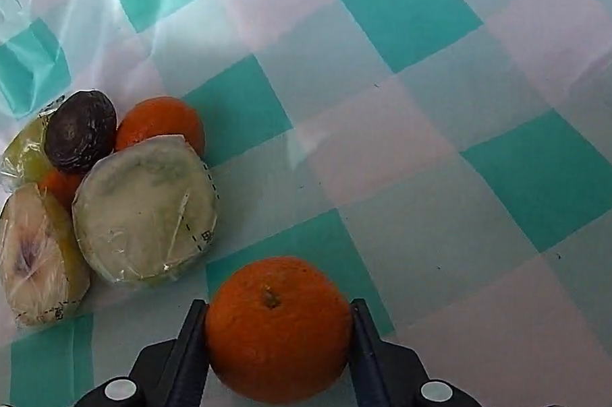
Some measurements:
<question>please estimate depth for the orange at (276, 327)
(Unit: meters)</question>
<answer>about 0.094 meters</answer>
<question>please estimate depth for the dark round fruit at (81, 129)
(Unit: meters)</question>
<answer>about 0.167 meters</answer>
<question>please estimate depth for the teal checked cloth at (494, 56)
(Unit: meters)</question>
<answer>about 0.169 meters</answer>
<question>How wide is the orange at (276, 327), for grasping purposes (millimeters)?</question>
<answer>about 36 millimeters</answer>
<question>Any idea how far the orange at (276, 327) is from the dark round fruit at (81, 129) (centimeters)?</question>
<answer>about 13.0 centimeters</answer>
